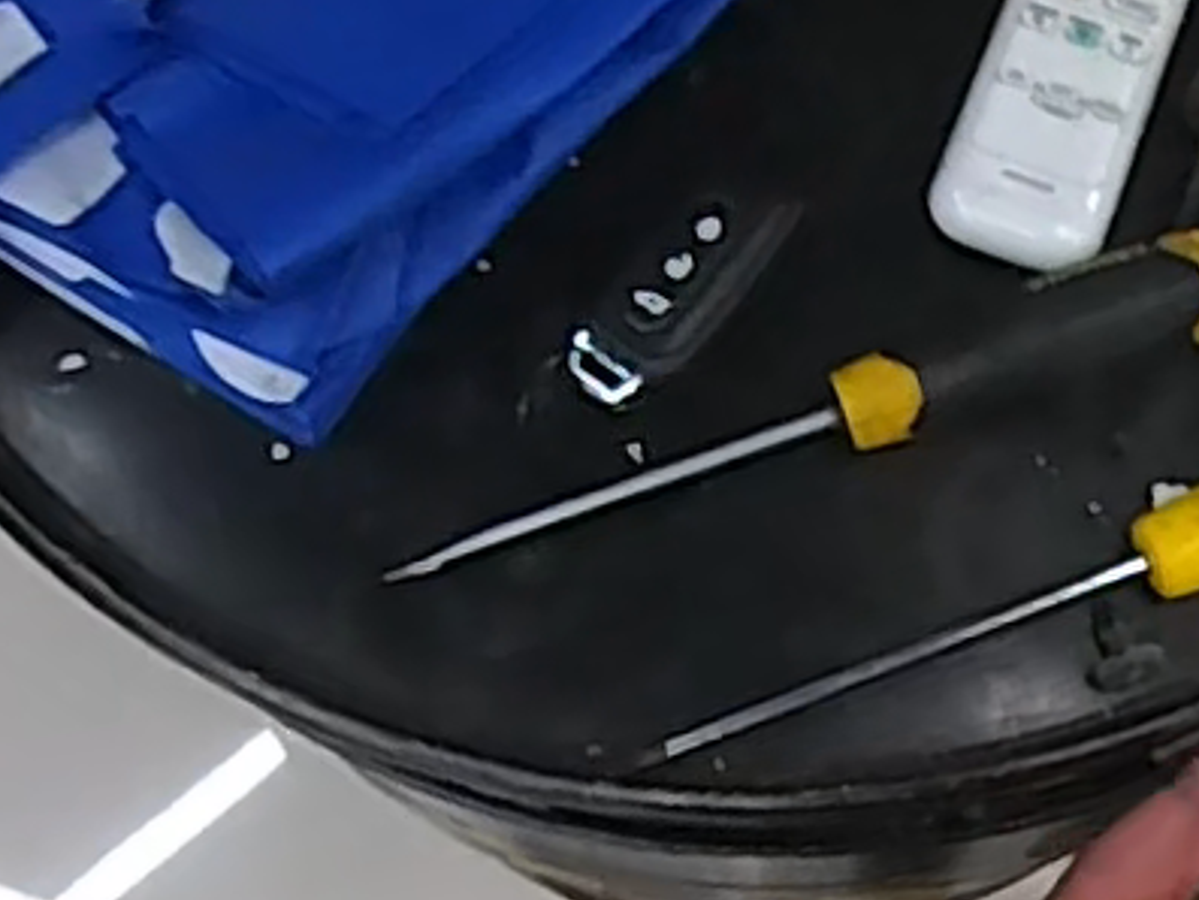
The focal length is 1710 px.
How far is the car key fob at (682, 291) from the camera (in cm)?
45.1
